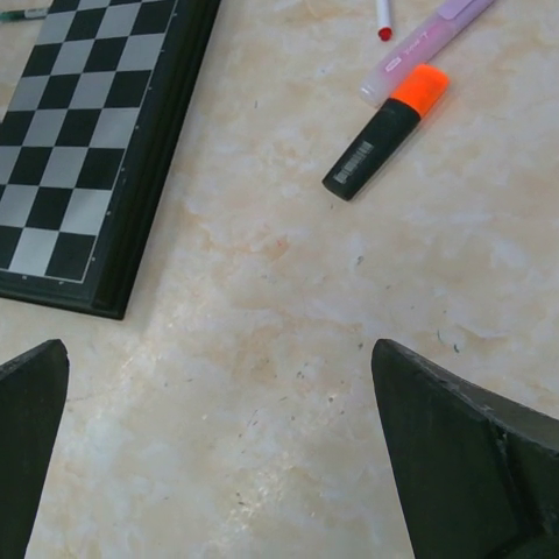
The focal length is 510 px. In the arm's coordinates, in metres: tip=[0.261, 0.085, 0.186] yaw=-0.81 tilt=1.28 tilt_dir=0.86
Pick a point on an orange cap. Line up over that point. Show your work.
Orange cap: at (419, 92)
Where the gripper would land: (318, 422)
Offset right in the picture ~ 0.086 m
Offset up in the picture ~ 0.207 m
Picture right, in the arm's axes = (cos(yaw), sin(yaw)) = (cos(-0.81), sin(-0.81)) = (0.689, -0.724)
Picture up, in the arm's axes = (-sin(yaw), cos(yaw)) = (0.724, 0.689)
Move = offset right * picture right + offset up * picture up = 0.086 * (0.689, -0.724) + 0.207 * (0.724, 0.689) = (0.209, 0.080) m
Target = tip + move = (0.261, 0.085) + (0.209, 0.080) = (0.470, 0.165) m
Distance to move = sqrt(0.209**2 + 0.080**2) = 0.224 m
Lined up before the move (within 0.02 m)? 0.224 >= 0.02, so no
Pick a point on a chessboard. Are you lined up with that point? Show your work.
Chessboard: at (52, 232)
Where the gripper would land: (318, 422)
Offset right in the picture ~ -0.182 m
Offset up in the picture ~ 0.141 m
Picture right, in the arm's axes = (cos(yaw), sin(yaw)) = (cos(-0.81), sin(-0.81)) = (0.689, -0.724)
Picture up, in the arm's axes = (-sin(yaw), cos(yaw)) = (0.724, 0.689)
Move = offset right * picture right + offset up * picture up = -0.182 * (0.689, -0.724) + 0.141 * (0.724, 0.689) = (-0.023, 0.229) m
Target = tip + move = (0.261, 0.085) + (-0.023, 0.229) = (0.238, 0.314) m
Distance to move = sqrt((-0.023)**2 + 0.229**2) = 0.230 m
Lined up (within 0.02 m)? 0.230 >= 0.02, so no
